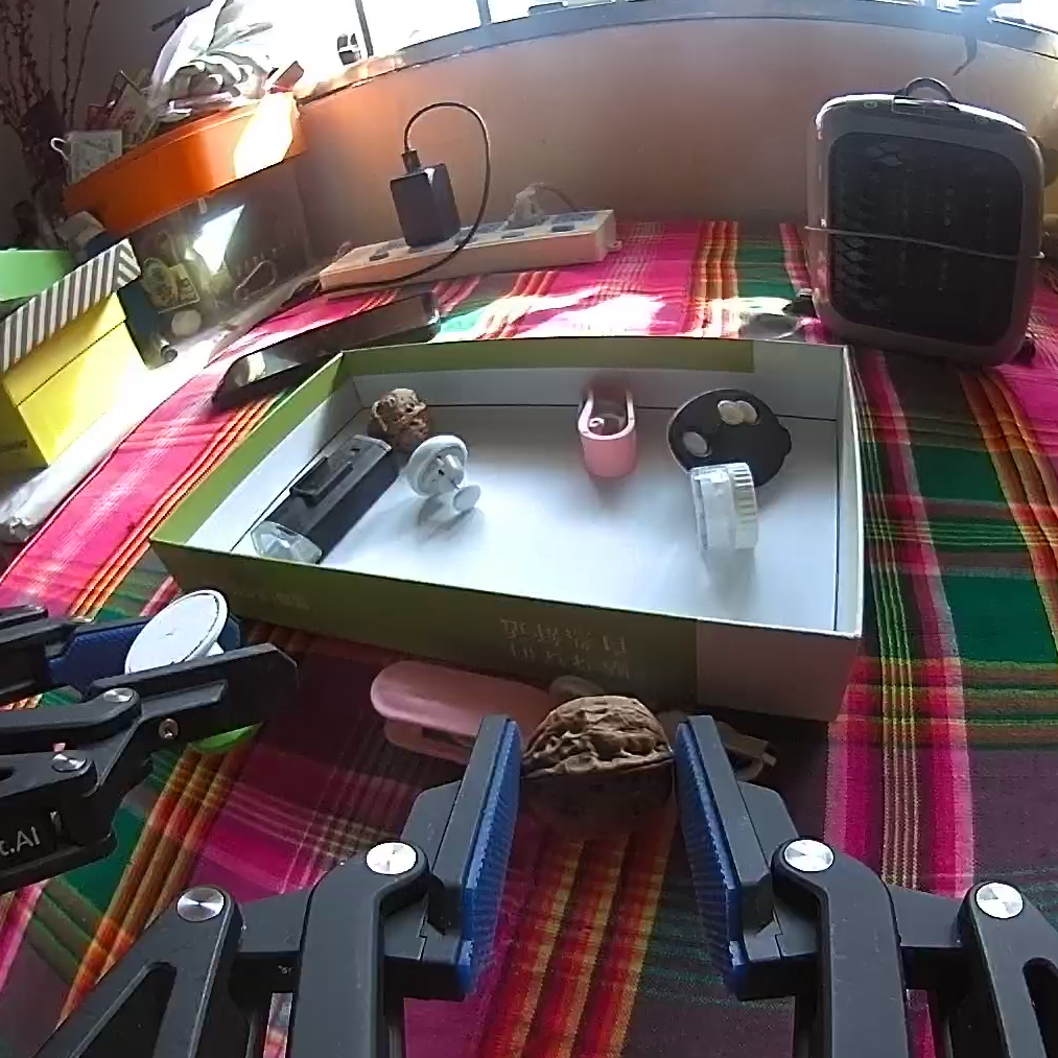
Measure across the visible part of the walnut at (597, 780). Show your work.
Real span ≈ 2.6 cm
Edge pixels: (586, 698), (605, 833)
Span in the image = √((605 - 586)² + (833 - 698)²) = 136 px
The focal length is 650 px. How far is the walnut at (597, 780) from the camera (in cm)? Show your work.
Distance = focal length · real span / span in the image = 650 · 2.6 / 136 = 12.4 cm
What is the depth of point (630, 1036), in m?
0.111
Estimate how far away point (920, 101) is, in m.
0.206
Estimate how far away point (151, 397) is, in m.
0.441
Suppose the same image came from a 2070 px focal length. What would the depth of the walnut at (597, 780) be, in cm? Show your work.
Distance = focal length · real span / span in the image = 2070 · 2.6 / 136 = 39.6 cm
